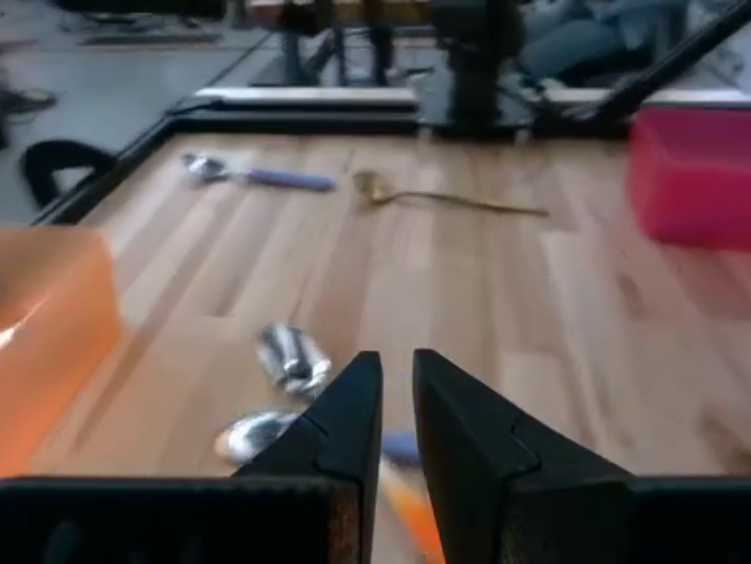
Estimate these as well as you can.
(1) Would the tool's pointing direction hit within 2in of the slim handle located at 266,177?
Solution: No
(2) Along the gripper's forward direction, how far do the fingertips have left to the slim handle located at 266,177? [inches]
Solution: 16.6
